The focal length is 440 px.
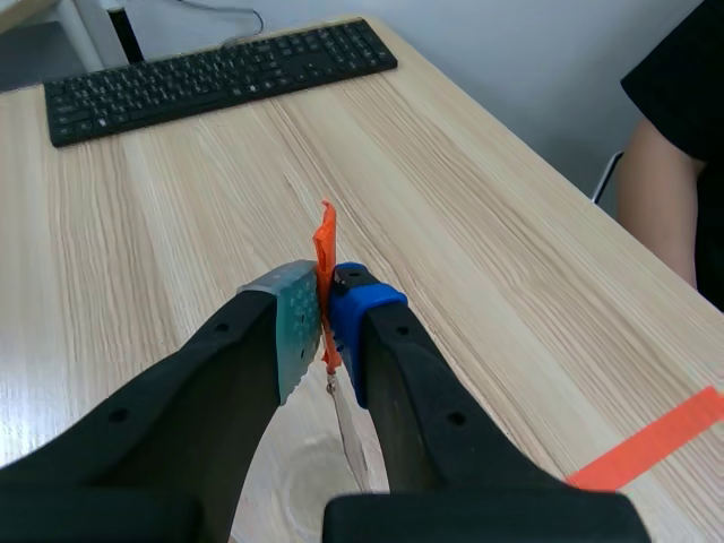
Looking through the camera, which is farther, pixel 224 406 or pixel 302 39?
pixel 302 39

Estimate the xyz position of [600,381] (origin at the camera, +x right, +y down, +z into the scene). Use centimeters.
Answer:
(17.3, 8.4, 32.8)

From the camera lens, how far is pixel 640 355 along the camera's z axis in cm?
34.1

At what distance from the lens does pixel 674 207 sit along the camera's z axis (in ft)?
1.619

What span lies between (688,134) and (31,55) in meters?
1.102

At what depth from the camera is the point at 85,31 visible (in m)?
0.833

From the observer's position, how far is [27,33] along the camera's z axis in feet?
2.672

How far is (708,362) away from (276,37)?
2.017 feet

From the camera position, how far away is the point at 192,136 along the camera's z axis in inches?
19.78

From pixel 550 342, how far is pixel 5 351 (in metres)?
0.426

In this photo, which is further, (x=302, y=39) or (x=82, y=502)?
(x=302, y=39)

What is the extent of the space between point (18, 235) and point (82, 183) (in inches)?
3.10

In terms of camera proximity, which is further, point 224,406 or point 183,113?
point 183,113

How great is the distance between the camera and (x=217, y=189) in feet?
1.480

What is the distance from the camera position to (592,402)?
318 millimetres

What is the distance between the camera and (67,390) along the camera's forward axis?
320mm

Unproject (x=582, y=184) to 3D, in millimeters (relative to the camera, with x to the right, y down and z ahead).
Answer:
(402, -159, 828)

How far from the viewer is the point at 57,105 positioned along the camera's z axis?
1.666 feet

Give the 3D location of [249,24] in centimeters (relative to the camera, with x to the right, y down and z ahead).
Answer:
(-20.4, -42.0, 75.0)

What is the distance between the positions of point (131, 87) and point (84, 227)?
0.701 ft

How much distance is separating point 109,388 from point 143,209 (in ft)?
0.609

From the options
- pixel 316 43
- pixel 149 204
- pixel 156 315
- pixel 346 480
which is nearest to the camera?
pixel 346 480

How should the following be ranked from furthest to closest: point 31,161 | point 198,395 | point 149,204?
1. point 31,161
2. point 149,204
3. point 198,395
